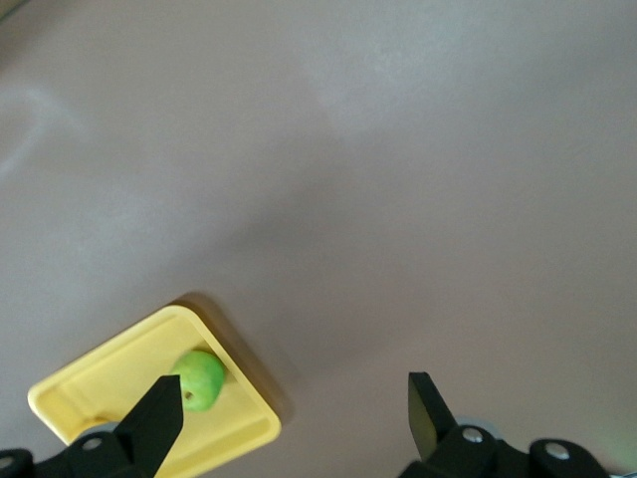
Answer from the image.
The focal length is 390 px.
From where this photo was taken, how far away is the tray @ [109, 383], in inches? It's roughly 24.1 in from the lens.
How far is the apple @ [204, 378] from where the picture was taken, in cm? I'd estimate 53.3 cm.
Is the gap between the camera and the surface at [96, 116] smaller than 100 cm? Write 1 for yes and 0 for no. 1
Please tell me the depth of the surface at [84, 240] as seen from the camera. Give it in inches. 21.2 in.
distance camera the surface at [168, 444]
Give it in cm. About 13.7 cm from the camera.
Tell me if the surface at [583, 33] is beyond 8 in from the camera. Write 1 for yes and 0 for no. 1
